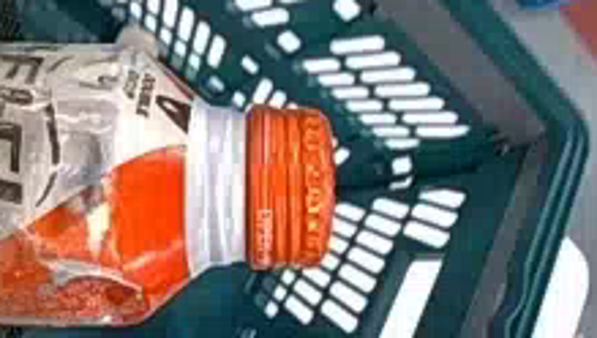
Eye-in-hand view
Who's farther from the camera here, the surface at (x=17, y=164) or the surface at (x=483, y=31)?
The surface at (x=483, y=31).
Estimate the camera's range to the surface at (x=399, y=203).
~400 millimeters.
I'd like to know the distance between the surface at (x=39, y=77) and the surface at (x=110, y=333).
~317 millimeters.
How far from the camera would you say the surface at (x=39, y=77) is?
~129 millimeters.
